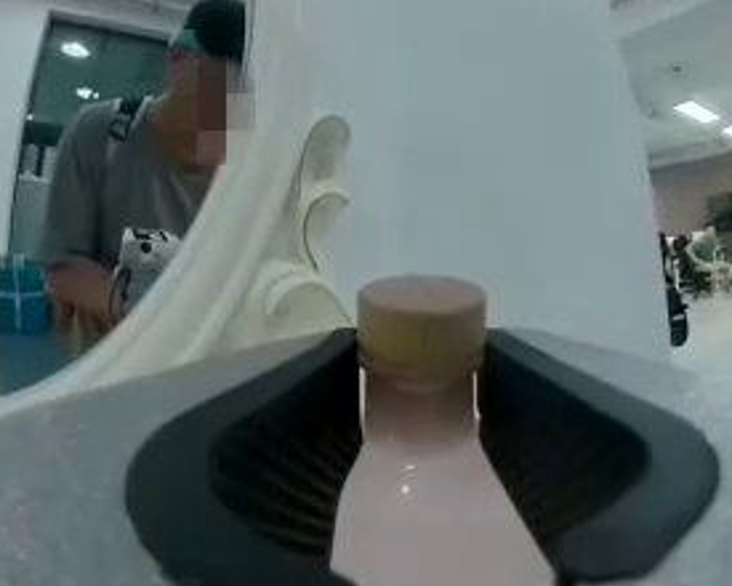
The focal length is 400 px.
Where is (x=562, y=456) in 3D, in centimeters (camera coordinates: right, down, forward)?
(4.2, 4.0, 8.9)

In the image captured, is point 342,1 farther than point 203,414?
Yes

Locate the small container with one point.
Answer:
(432, 531)

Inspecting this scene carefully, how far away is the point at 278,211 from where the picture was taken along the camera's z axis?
0.287 meters

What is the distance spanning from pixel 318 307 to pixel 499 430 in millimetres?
217

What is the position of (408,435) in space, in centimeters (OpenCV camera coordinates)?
(1.2, 4.2, 12.2)

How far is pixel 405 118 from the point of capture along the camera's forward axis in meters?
0.381

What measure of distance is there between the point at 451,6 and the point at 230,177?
1.183 ft

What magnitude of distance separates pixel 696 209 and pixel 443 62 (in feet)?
18.250

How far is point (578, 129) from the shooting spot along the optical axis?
1.822ft

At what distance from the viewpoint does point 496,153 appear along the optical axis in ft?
1.491

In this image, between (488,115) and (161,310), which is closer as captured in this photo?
(161,310)

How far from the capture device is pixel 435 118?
400 millimetres

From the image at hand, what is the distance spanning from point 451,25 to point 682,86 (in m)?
4.547

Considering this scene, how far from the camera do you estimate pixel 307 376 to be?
9.8cm

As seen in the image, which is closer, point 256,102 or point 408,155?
point 256,102

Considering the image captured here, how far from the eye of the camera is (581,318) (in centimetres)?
55.3

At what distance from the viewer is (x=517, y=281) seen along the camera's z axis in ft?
1.577
